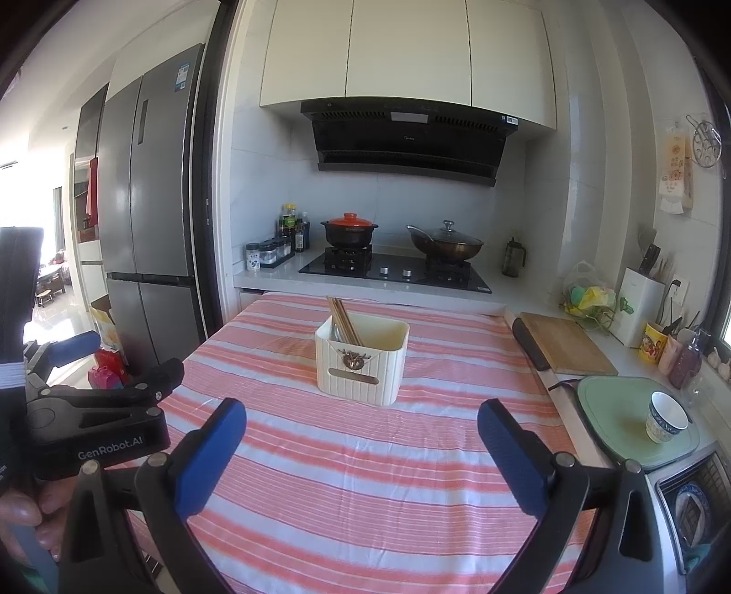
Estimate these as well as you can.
Figure out whether pixel 201,217 or pixel 528,288 is nearer the camera. Format: JSON

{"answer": "pixel 201,217"}

So how far is pixel 327,418 from pixel 365,150 in metres? Format: JSON

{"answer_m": 1.173}

Could you estimate how far pixel 487,287 is from the camera in metres? Format: JSON

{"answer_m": 1.044}

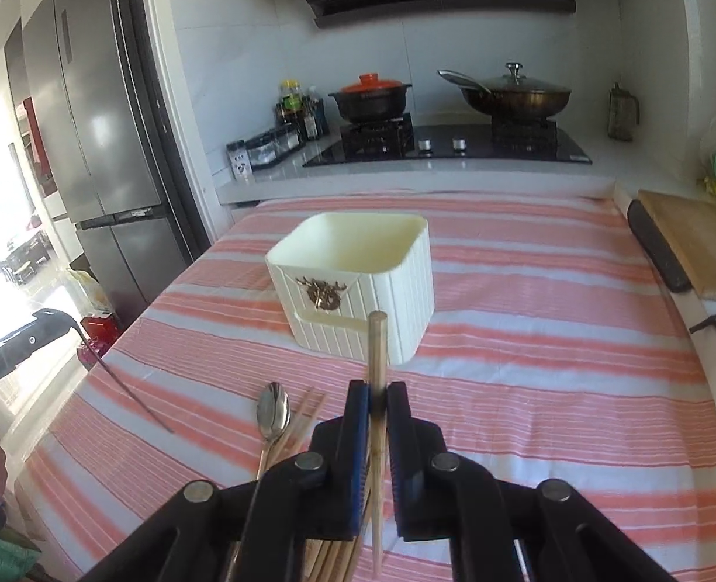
Figure out whether pixel 104,172 or pixel 105,398 is nearer the camera. Format: JSON

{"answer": "pixel 105,398"}

So how far is pixel 643,201 from pixel 195,117 in metres? Format: JSON

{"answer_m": 1.071}

Could you estimate how far pixel 314,14 is from the camera in metres? Format: JSON

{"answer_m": 1.063}

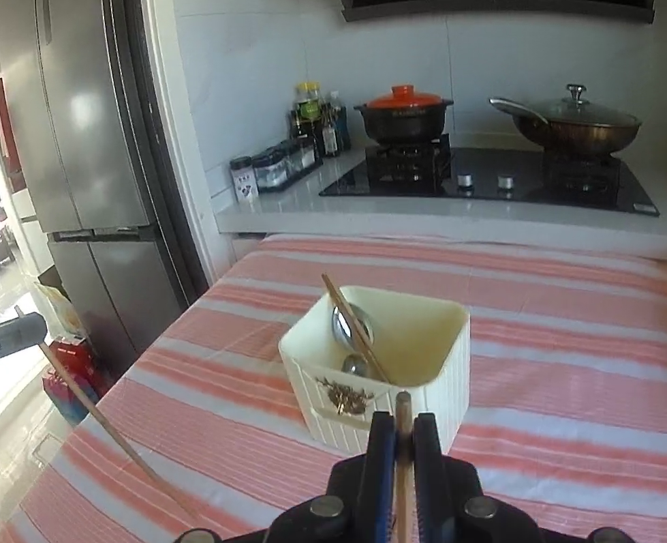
Figure out whether pixel 313,471 or pixel 255,280 is nearer the camera. Format: JSON

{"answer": "pixel 313,471"}

So how far is pixel 522,389 from pixel 105,224 in metres? Format: JSON

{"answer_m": 1.212}

Could you estimate how far pixel 593,506 is from the camera in metres? Format: JSON

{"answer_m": 0.285}

